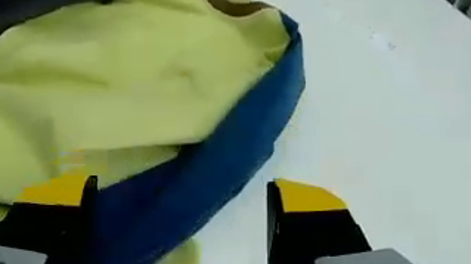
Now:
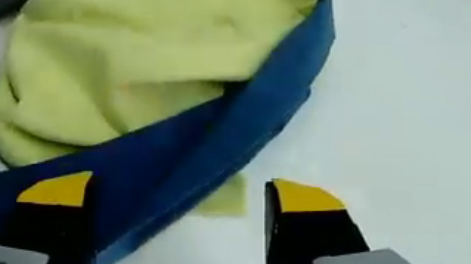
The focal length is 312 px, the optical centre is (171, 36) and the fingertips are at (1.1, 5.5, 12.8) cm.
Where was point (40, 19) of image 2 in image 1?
out of view
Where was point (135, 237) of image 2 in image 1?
out of view
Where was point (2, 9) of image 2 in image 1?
out of view
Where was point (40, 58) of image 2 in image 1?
out of view
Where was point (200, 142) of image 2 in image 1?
[152, 205]
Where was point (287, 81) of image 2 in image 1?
[249, 139]
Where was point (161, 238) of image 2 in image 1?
out of view
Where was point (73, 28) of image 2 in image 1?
[28, 84]
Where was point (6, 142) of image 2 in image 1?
out of view
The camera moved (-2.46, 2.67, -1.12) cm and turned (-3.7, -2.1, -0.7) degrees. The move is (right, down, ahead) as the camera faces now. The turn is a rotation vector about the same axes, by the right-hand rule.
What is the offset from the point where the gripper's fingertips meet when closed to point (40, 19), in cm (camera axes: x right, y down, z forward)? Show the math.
In image 1: out of view, so can't triangulate
Estimated depth ≈ 22.3 cm
Right of the camera ≈ -10.0 cm
Down from the camera ≈ -1.3 cm
From the fingertips = (right, down, depth) - fingertips = (-10.0, -1.3, 22.3) - (1.1, 5.5, 12.8) = (-11.1, -6.8, 9.5) cm
Would closing now pinch that exact spot? no
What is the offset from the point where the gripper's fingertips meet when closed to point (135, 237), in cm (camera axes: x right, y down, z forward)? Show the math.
In image 1: out of view, so can't triangulate
Estimated depth ≈ 14.0 cm
Right of the camera ≈ -2.0 cm
Down from the camera ≈ 10.7 cm
From the fingertips = (right, down, depth) - fingertips = (-2.0, 10.7, 14.0) - (1.1, 5.5, 12.8) = (-3.1, 5.2, 1.2) cm
Would closing now pinch that exact spot? no
